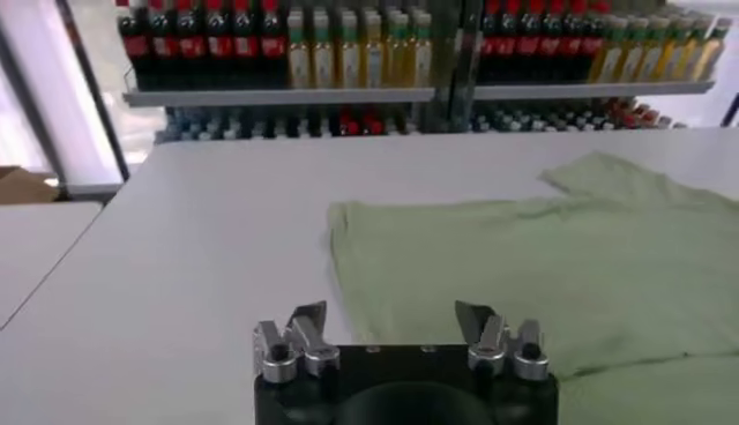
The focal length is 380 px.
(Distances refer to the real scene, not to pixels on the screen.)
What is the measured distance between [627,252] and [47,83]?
208.4 cm

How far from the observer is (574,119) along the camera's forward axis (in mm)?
1380

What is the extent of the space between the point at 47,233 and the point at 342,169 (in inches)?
14.36

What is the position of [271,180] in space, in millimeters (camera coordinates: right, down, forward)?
(-138, -53, 537)

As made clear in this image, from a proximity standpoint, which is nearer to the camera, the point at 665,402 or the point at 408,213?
the point at 665,402

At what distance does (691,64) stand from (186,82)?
1597mm

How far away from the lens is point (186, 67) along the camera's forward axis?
41.34 inches

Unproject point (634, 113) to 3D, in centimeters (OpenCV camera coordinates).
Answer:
(96.2, -38.0, 137.1)

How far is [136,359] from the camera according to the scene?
0.303 metres

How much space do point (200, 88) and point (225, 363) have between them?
97.9cm

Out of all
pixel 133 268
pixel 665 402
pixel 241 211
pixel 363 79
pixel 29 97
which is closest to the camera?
pixel 665 402

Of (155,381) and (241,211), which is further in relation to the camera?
(241,211)

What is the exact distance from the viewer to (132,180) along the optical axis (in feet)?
1.721

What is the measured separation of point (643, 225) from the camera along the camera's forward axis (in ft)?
1.559

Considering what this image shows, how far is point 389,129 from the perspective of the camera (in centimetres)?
127.1

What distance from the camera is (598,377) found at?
0.300m

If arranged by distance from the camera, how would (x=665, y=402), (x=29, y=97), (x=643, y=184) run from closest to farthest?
(x=665, y=402), (x=643, y=184), (x=29, y=97)

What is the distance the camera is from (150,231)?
436mm

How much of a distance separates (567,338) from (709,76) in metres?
1.493

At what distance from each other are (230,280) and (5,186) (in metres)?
1.821

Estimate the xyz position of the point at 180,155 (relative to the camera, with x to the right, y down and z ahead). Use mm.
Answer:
(-294, -98, 590)

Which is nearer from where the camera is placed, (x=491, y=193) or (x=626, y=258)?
(x=626, y=258)

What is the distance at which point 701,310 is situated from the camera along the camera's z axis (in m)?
0.362
